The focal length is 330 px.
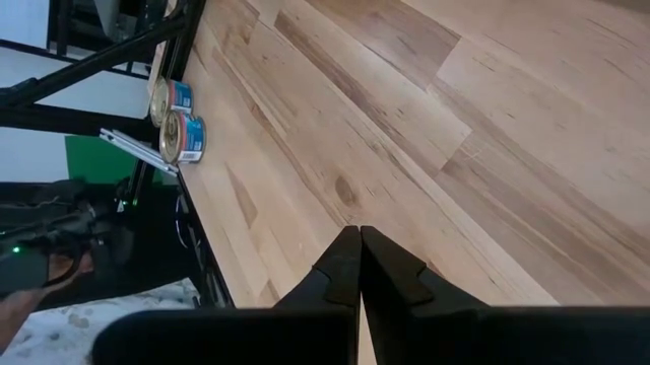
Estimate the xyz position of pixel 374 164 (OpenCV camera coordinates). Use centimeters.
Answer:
(3.6, -1.5, 27.6)

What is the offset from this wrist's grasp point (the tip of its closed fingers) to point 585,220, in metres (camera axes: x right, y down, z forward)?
(0.124, 0.002, 0.064)

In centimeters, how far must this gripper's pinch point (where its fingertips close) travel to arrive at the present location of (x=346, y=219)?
18.8

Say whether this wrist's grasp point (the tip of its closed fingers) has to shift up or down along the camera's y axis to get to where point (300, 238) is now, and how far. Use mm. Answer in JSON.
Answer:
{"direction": "down", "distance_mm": 40}

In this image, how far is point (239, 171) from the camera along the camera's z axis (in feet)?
1.440

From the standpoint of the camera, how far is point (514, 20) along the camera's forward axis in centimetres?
20.1

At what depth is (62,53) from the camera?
2.666 m

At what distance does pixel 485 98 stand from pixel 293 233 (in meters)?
0.227

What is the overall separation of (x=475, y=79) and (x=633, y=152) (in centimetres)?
9.4

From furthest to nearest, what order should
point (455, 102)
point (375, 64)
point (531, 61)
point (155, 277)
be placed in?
point (155, 277) → point (375, 64) → point (455, 102) → point (531, 61)

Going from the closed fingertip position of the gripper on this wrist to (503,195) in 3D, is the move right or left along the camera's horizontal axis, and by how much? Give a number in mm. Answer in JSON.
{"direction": "right", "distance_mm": 96}

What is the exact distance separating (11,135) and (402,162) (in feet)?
11.116

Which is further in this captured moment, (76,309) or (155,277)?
(155,277)

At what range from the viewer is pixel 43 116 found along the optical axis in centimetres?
52.7

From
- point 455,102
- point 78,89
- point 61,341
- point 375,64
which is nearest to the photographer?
point 455,102

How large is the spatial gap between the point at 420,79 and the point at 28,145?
338.3cm

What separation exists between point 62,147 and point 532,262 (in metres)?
3.421

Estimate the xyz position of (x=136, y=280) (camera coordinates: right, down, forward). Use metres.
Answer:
(-1.200, 0.606, 2.013)

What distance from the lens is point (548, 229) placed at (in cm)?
18.5

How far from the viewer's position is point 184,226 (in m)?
2.383

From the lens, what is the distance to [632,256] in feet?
0.524

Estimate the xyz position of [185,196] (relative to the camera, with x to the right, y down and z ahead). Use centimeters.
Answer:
(-25.4, 2.4, 57.2)

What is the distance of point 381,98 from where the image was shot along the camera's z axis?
0.896 ft

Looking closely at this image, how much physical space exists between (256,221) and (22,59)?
3.346 metres

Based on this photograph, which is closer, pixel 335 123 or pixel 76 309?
pixel 335 123

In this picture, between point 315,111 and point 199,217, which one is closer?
point 315,111

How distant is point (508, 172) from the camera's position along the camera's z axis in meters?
0.201
